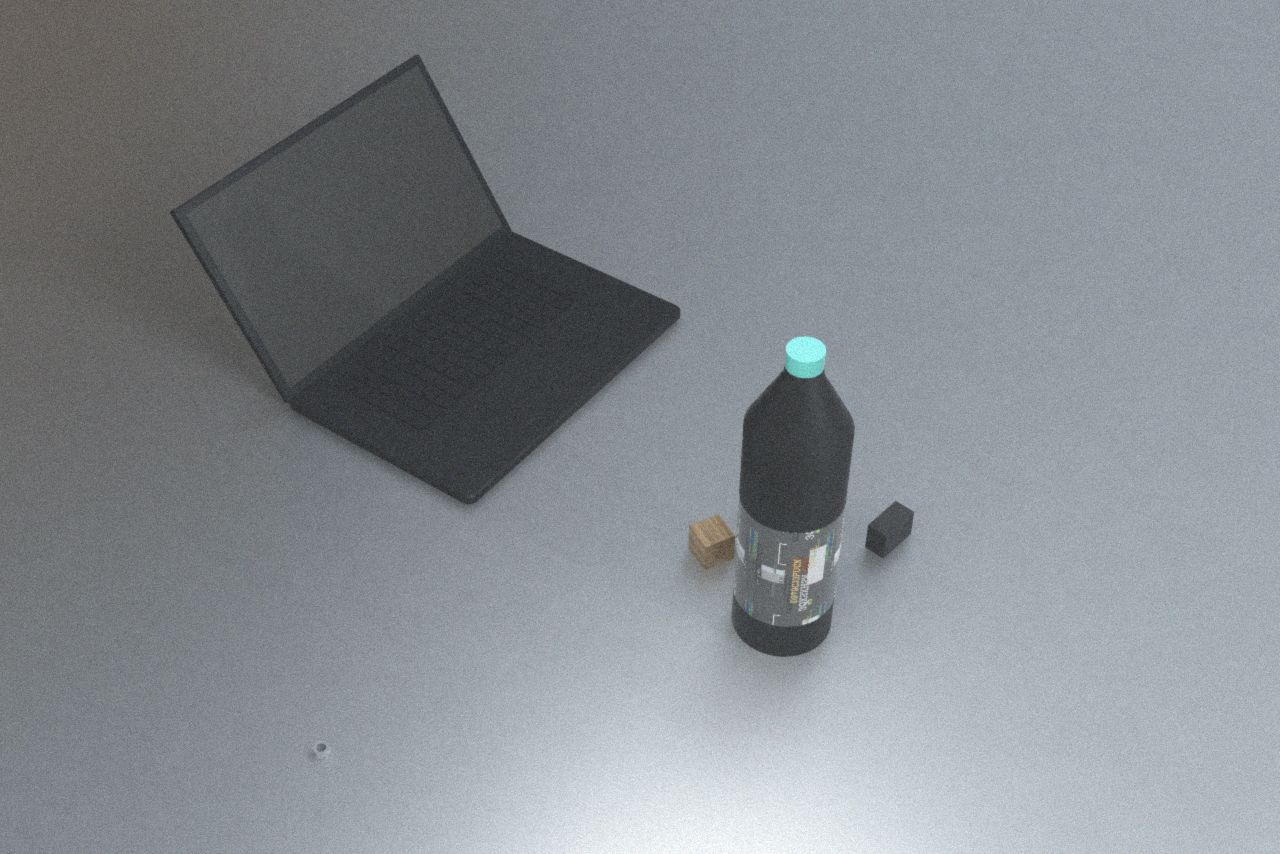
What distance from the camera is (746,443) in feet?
4.409

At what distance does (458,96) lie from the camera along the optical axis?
212.8cm

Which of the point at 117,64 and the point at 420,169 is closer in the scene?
the point at 420,169

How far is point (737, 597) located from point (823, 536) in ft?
0.396

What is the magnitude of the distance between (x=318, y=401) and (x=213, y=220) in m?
0.203

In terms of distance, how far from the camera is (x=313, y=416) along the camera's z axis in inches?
66.26

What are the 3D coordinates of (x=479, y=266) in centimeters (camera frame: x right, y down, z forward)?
(-17.4, -17.4, 185.6)

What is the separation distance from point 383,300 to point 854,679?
654mm

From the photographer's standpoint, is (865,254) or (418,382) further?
(865,254)

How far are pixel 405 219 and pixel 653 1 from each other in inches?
26.23

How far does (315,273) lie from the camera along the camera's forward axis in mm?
1725

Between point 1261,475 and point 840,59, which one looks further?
point 840,59

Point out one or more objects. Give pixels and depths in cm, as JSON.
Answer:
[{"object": "nut", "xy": [319, 746], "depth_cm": 140.1}]

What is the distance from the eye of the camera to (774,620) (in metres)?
1.445

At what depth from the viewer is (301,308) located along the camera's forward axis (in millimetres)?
1711

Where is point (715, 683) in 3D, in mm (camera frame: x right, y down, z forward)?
(64, 218, 1454)

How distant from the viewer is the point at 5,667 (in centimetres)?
146.4

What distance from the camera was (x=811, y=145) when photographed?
6.731 feet
